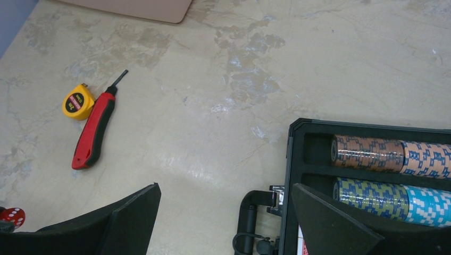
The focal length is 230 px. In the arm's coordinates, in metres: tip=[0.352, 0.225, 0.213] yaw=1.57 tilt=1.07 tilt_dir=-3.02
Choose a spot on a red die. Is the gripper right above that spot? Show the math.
Red die: pixel (13, 214)
Going straight down, the gripper lands at: (253, 197)
Offset right in the image ≈ -0.250 m
Offset up in the image ≈ -0.018 m
Image right, in the arm's axes = (cos(yaw), sin(yaw)) = (cos(1.57), sin(1.57)) = (0.001, 1.000)
Image up, in the arm's axes = (-sin(yaw), cos(yaw)) = (-1.000, 0.001)
Move = offset right · image right + offset up · image up = -0.250 · (0.001, 1.000) + (-0.018) · (-1.000, 0.001) = (0.018, -0.250) m
Goal = tip + move = (0.352, 0.225) + (0.018, -0.250) = (0.370, -0.025) m
Distance to move = √(0.018² + (-0.250)²) = 0.251 m
Lined up (within 0.02 m)? 0.251 ≥ 0.02, so no
